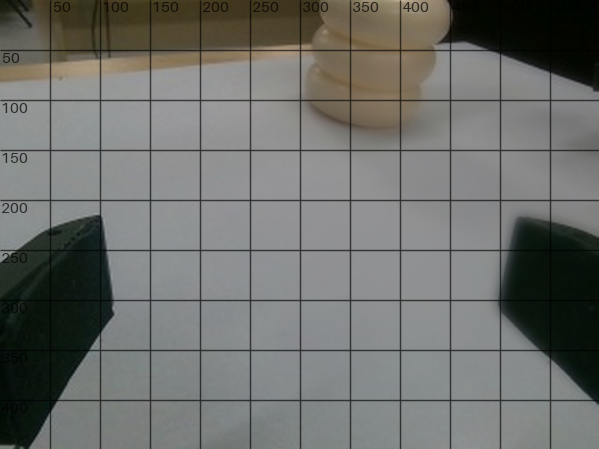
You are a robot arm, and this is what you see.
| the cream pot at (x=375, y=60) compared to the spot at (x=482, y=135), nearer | the cream pot at (x=375, y=60) |
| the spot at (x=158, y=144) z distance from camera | 10.9 in |
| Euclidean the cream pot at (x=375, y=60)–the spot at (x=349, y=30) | 1.2 in |
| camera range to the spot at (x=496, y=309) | 8.3 in |
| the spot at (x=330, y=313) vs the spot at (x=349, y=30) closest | the spot at (x=330, y=313) |
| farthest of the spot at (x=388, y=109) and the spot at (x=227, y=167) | the spot at (x=388, y=109) |
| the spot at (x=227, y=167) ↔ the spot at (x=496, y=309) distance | 7.0 in |
